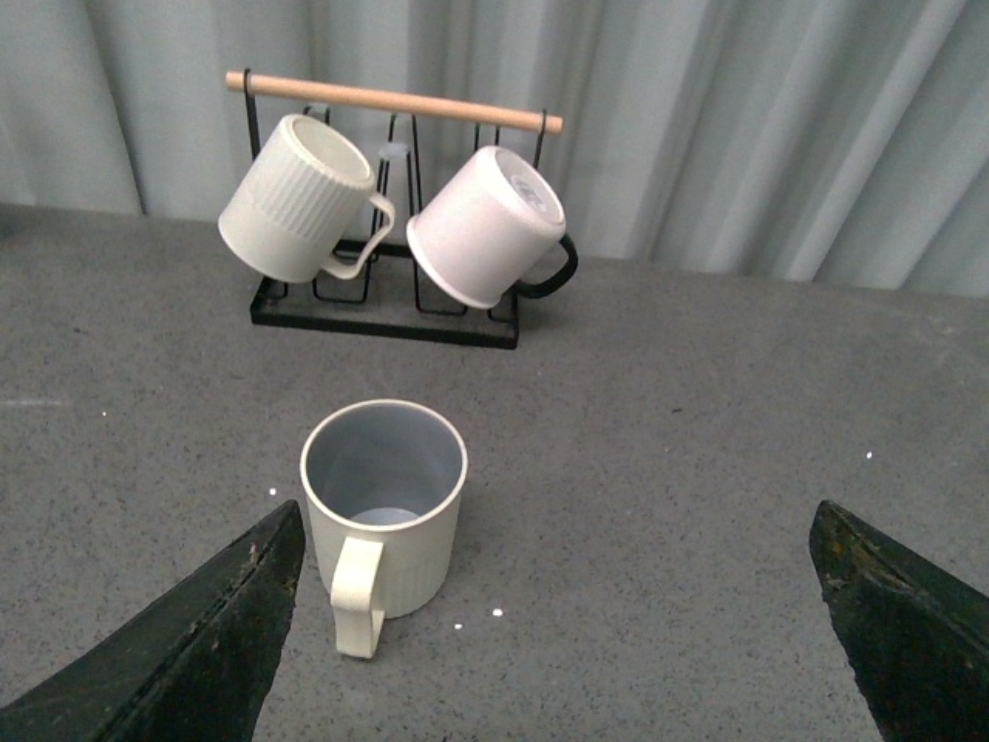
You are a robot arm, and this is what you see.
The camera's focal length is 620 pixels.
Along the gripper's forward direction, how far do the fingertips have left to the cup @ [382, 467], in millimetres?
About 214 mm
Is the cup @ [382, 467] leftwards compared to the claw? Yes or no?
Yes
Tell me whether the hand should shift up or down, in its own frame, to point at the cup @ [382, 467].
Down
